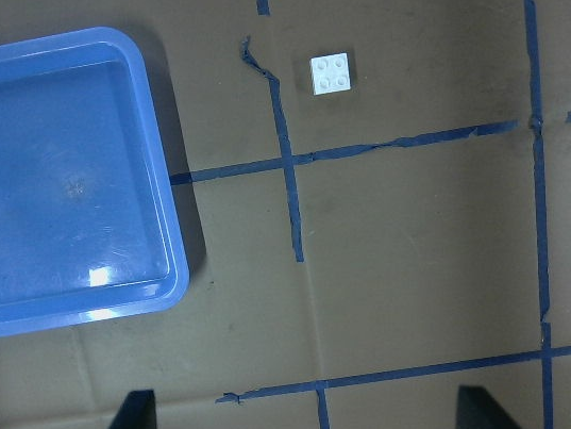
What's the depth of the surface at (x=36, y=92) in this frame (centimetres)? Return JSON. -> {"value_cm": 45.4}
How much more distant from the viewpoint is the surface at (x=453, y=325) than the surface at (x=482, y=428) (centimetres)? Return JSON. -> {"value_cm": 37.9}
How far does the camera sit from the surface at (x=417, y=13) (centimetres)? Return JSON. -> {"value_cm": 45.1}
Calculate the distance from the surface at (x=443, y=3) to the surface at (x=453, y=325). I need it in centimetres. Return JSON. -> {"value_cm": 30.8}
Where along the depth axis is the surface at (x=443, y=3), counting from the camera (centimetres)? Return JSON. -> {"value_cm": 45.0}
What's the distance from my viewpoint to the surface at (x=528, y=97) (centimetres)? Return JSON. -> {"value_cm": 46.7}
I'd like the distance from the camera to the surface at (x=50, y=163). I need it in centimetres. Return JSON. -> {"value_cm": 46.7}
